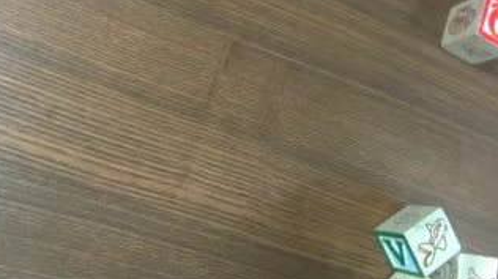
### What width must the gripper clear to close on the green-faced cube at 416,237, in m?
Looks like 0.041m.

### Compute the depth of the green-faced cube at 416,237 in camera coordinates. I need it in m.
It's about 0.283m away.

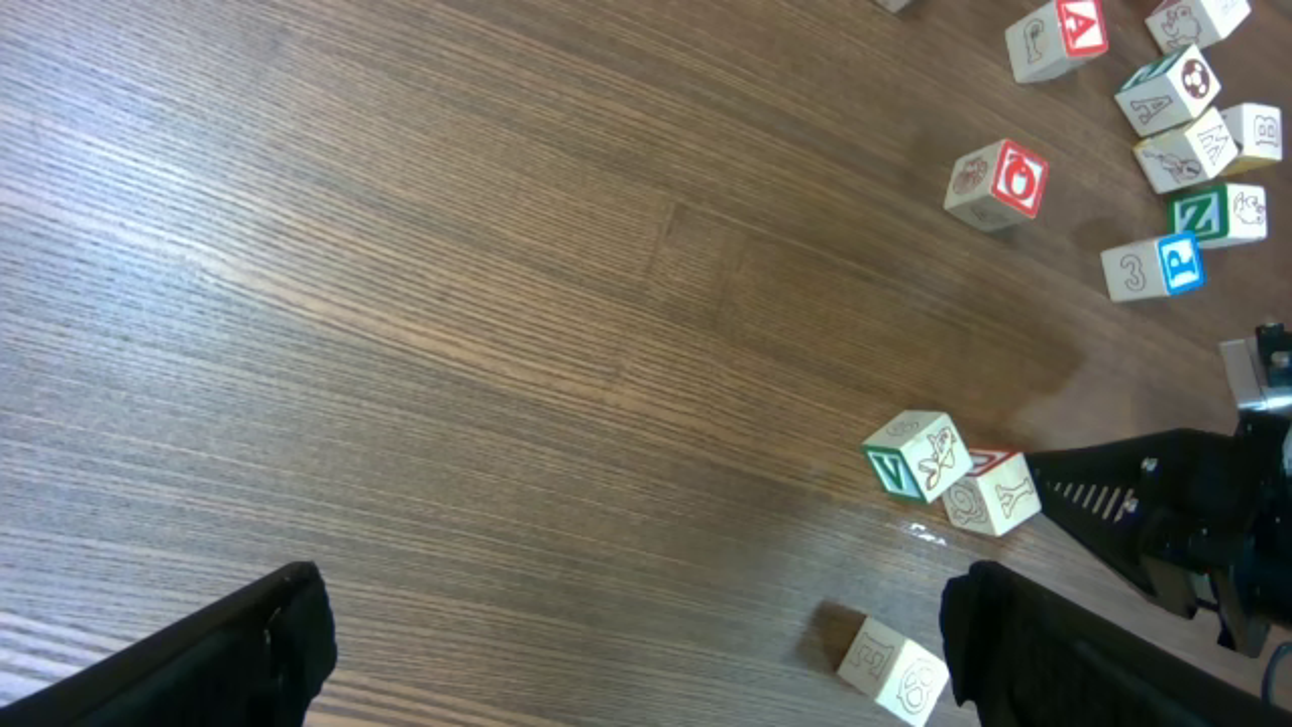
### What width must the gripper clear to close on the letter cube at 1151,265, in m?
Looks like 0.029m.

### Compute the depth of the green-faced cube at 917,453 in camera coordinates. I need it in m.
It's about 0.285m away.

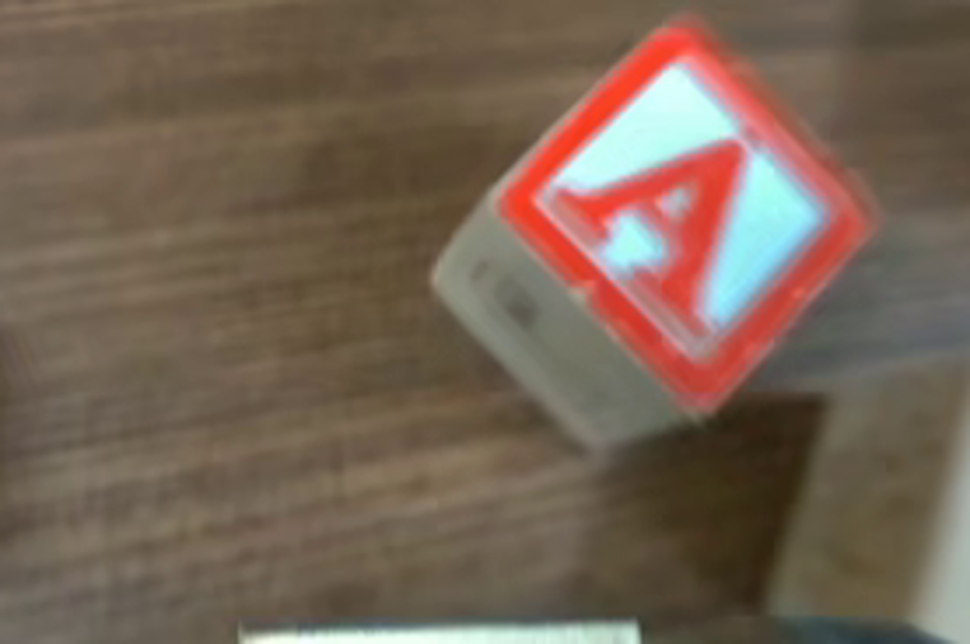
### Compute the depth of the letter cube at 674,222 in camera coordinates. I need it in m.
It's about 0.107m away.

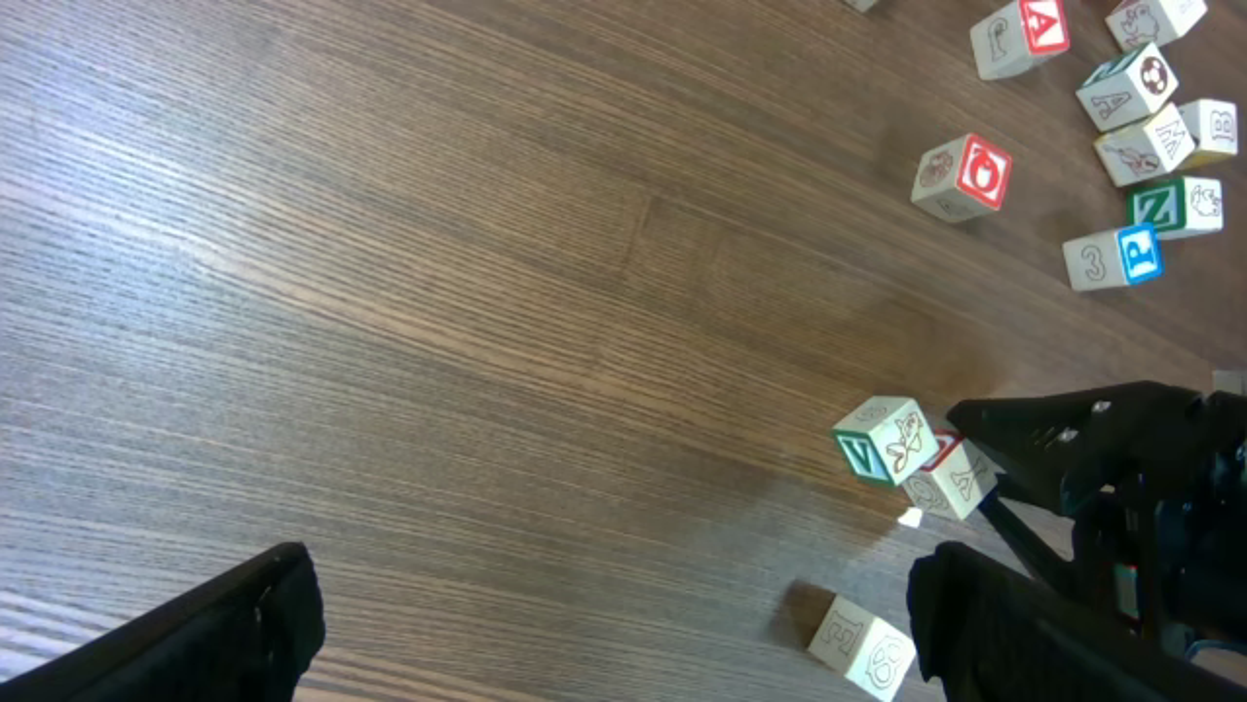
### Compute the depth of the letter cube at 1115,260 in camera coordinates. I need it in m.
It's about 0.338m away.

